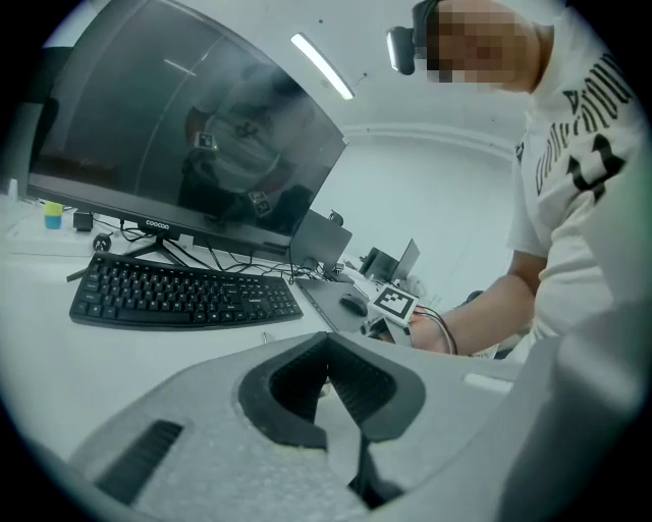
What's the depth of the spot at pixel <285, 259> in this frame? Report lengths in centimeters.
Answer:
60.9
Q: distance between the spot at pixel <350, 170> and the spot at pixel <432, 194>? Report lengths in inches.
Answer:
63.4
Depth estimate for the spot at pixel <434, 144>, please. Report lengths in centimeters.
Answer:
181.4
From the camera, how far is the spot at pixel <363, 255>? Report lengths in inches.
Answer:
92.4
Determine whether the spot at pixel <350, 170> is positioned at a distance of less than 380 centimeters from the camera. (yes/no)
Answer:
yes
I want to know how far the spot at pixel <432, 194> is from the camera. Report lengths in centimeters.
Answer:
180.5
